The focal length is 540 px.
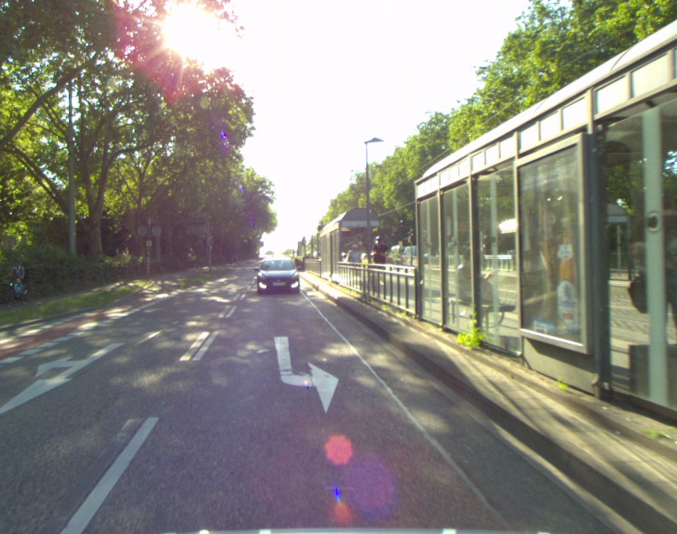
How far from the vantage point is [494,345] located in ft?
26.5

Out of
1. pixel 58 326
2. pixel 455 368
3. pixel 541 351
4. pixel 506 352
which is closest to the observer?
pixel 541 351

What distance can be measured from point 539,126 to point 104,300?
18.6 m

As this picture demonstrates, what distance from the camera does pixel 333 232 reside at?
23.7 meters

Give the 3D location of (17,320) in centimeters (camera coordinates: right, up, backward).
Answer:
(-896, -148, -1403)

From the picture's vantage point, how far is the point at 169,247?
171ft

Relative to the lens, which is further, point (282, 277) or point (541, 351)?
point (282, 277)

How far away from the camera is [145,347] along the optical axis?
9996mm

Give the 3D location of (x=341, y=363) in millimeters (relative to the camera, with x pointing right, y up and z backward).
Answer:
(-32, -1444, -8252)

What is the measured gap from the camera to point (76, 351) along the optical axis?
9752 millimetres

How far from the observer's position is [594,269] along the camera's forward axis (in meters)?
4.77

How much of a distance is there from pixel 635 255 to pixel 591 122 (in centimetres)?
156

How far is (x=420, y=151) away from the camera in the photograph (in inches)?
2772

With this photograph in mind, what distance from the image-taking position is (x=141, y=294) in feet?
77.1

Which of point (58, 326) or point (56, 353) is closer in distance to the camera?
point (56, 353)

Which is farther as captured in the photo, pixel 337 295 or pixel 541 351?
pixel 337 295

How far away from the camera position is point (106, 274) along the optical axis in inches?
1173

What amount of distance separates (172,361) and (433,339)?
420 centimetres

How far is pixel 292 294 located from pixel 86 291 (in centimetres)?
1054

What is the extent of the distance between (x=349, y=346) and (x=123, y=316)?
8.90 m

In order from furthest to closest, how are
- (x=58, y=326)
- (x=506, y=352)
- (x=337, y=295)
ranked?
1. (x=337, y=295)
2. (x=58, y=326)
3. (x=506, y=352)

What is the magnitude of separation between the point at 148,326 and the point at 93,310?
481 cm

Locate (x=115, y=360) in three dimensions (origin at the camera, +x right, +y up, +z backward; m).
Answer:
(-3.79, -1.57, -8.69)
